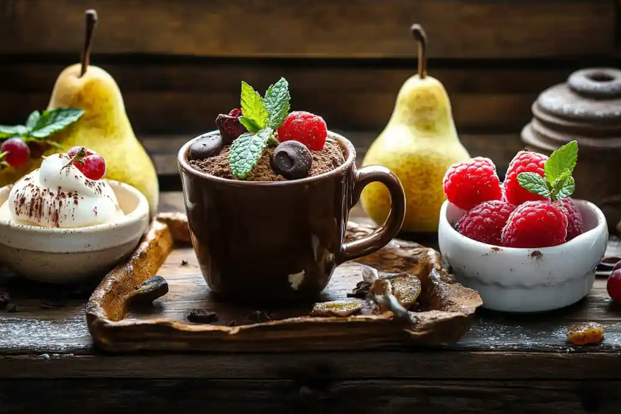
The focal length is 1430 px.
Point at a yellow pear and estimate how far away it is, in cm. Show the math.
Location: (416, 149)
Endpoints: (405, 230), (422, 29)
Span in the image = sqrt((422 - 405)^2 + (230 - 29)^2) = 202 px
Physical span ≈ 11.4 cm
Depth = focal length * physical span / span in the image = 1430 * 11.4 / 202 = 80.7 cm
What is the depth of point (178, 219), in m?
0.792
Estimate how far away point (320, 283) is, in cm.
71.8
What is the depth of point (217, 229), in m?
0.700
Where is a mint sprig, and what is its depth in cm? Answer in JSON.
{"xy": [32, 127], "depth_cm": 79.7}
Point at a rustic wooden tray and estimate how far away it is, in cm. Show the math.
Location: (268, 323)
Endpoints: (89, 303), (477, 306)
Span in the image = sqrt((477 - 89)^2 + (306 - 303)^2) = 388 px
Physical span ≈ 18.8 cm
Depth = focal length * physical span / span in the image = 1430 * 18.8 / 388 = 69.3 cm
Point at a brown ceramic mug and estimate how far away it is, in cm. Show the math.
Location: (282, 228)
Endpoints: (192, 241), (404, 210)
Span in the image = sqrt((404 - 192)^2 + (241 - 210)^2) = 214 px
Physical span ≈ 10.4 cm
Depth = focal length * physical span / span in the image = 1430 * 10.4 / 214 = 69.5 cm
